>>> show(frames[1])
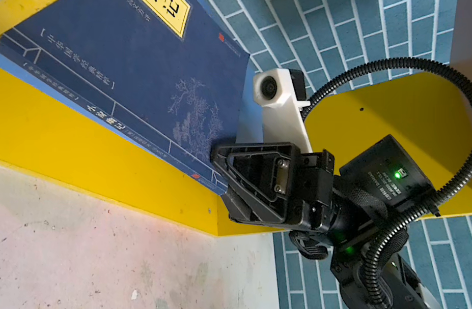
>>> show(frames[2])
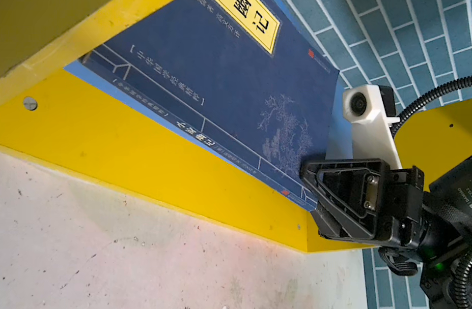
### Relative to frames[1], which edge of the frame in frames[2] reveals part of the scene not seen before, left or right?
left

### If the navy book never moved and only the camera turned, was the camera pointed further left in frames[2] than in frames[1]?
yes

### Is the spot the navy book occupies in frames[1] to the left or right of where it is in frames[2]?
left

